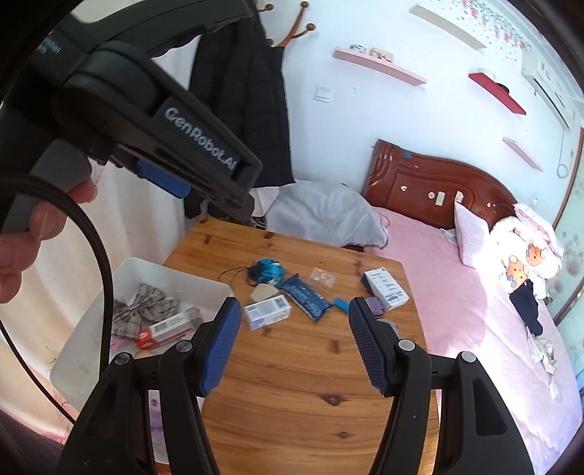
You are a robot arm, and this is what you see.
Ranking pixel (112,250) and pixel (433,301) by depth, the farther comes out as pixel (433,301).
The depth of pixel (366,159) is 1096 millimeters.
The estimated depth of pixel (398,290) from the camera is 490 millimeters.
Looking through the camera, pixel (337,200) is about 941 millimeters away.
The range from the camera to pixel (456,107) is 792 millimeters.
